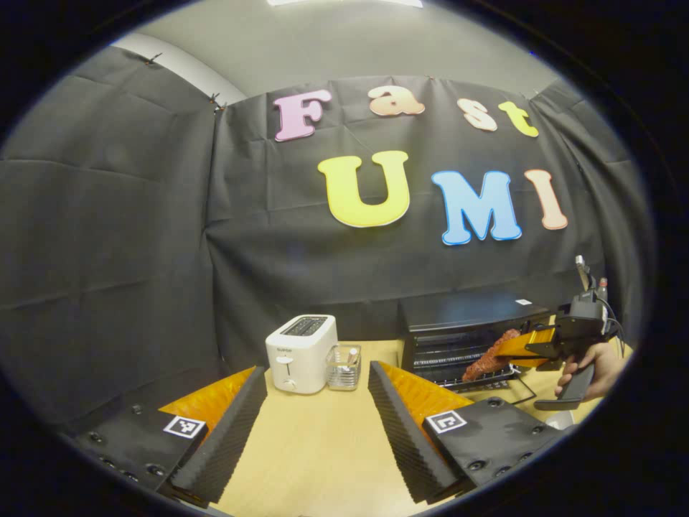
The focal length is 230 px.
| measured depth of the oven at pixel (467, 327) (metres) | 0.40 |
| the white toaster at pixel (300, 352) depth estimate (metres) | 0.46 |
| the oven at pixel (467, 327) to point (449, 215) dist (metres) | 0.54 |
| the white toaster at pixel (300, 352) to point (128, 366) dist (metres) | 0.57 |
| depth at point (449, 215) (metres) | 0.79 |
